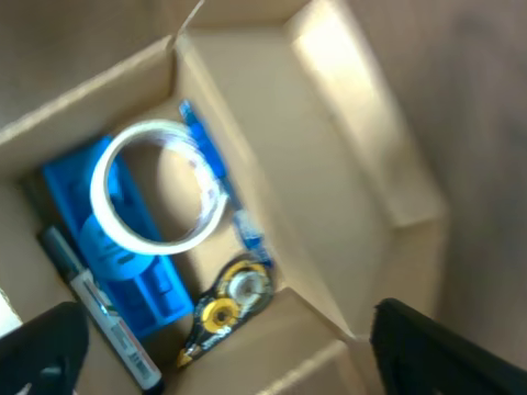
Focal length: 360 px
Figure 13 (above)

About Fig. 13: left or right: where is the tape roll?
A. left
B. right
A
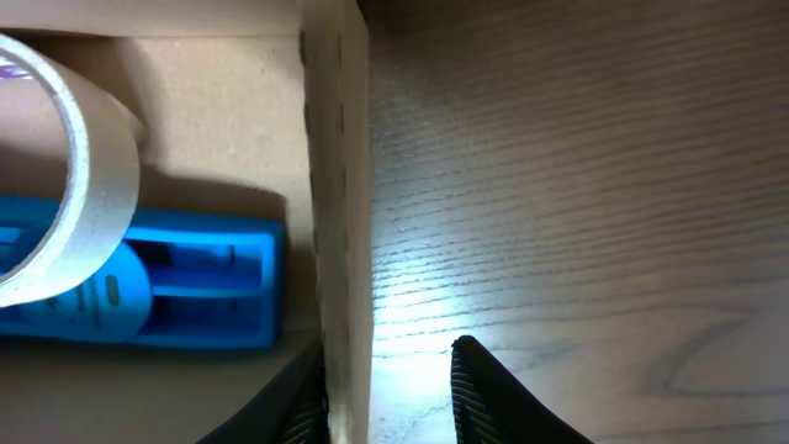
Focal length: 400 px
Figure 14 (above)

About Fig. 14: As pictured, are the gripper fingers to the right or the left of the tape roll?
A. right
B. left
A
